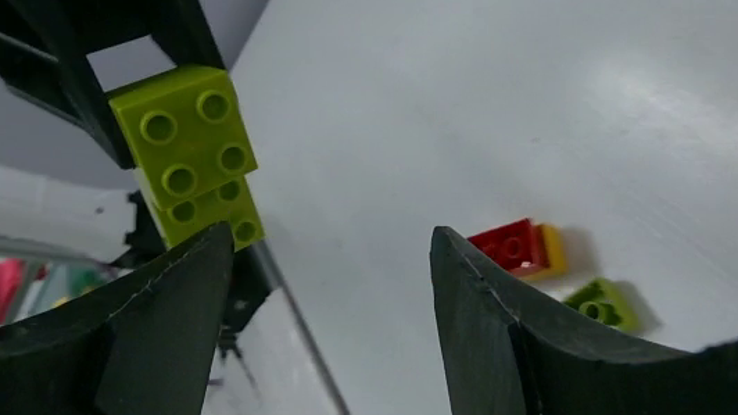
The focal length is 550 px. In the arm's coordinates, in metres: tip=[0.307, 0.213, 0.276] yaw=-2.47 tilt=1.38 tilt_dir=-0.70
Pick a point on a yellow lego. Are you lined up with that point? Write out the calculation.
Yellow lego: pixel (179, 120)
Spot straight below the gripper: (662, 326)
Offset right in the image: about -0.024 m
Offset up in the image: about 0.031 m
Image right, in the arm's axes = (cos(yaw), sin(yaw)) = (cos(-2.47), sin(-2.47)) = (-0.783, -0.622)
Image up, in the arm's axes = (-sin(yaw), cos(yaw)) = (0.622, -0.783)
Move = offset right * image right + offset up * image up = -0.024 * (-0.783, -0.622) + 0.031 * (0.622, -0.783) = (0.038, -0.009) m
Target = tip + move = (0.307, 0.213) + (0.038, -0.009) = (0.345, 0.204) m
Distance to move = sqrt(0.038^2 + (-0.009)^2) = 0.039 m
Lined up (within 0.02 m)? 0.039 >= 0.02, so no
